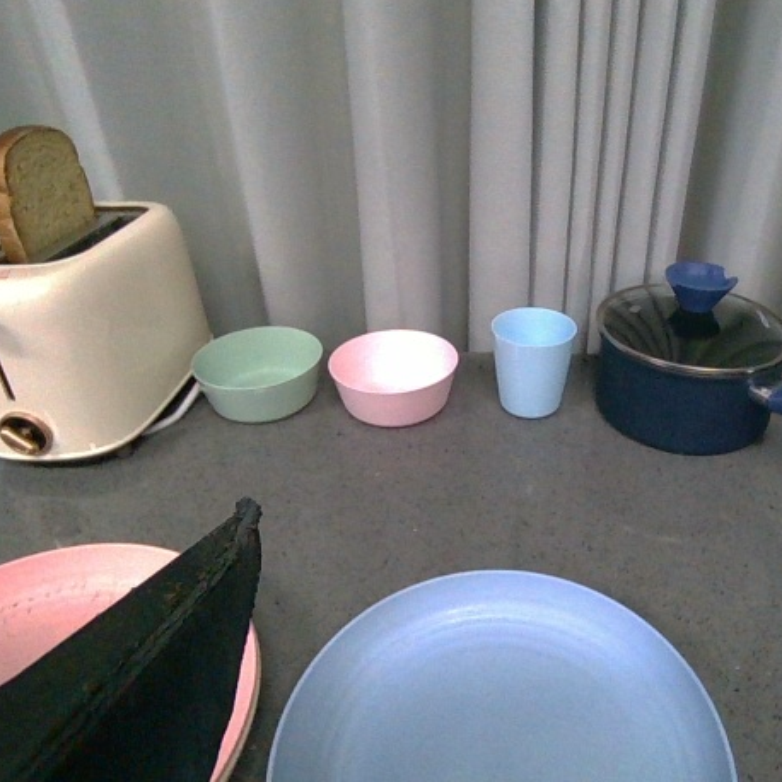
hand lateral shift for the pink plate at (9,612) (m)	0.291 left
the pink plate at (9,612) forward offset from the jaw tips along the gripper's axis (m)	0.202
